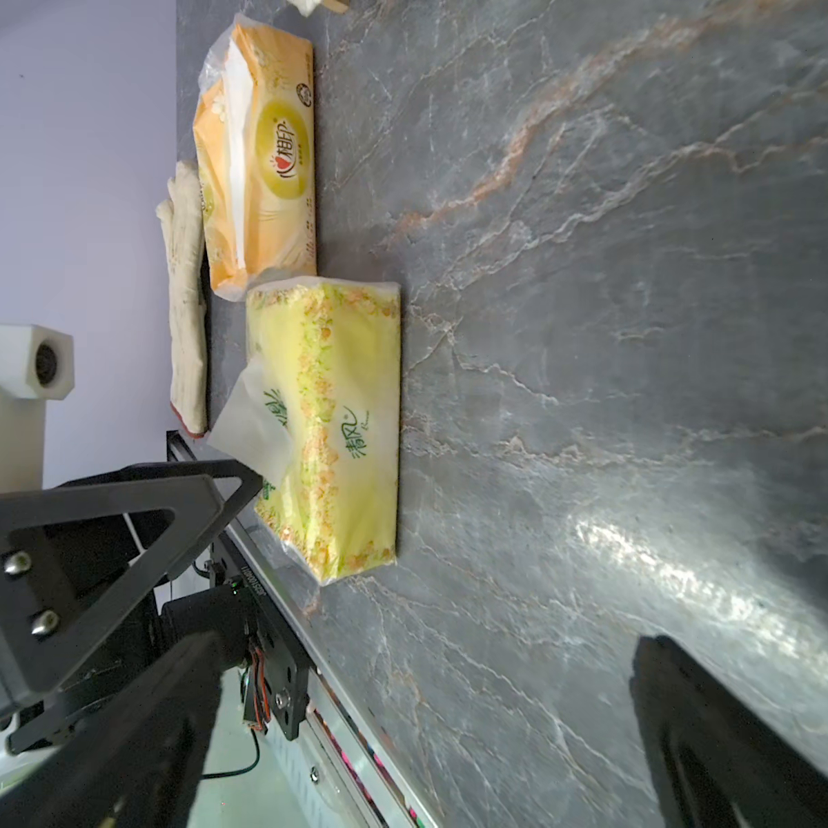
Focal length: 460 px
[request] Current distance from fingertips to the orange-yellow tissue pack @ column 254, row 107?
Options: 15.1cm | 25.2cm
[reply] 25.2cm
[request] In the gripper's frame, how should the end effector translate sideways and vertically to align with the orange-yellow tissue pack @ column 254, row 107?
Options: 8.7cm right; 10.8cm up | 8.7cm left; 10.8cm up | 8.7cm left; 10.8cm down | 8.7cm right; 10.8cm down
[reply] 8.7cm left; 10.8cm up
